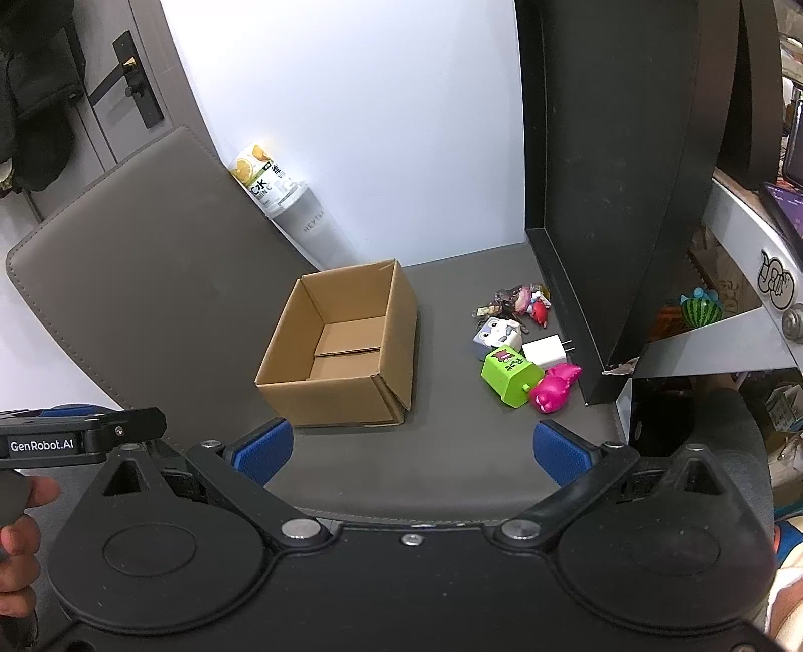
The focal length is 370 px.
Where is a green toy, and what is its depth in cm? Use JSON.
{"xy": [508, 372], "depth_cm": 36.8}
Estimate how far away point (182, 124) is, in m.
0.473
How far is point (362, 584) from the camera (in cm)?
4.4
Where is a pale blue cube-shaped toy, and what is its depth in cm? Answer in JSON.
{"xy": [497, 331], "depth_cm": 43.5}
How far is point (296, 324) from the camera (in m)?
0.485
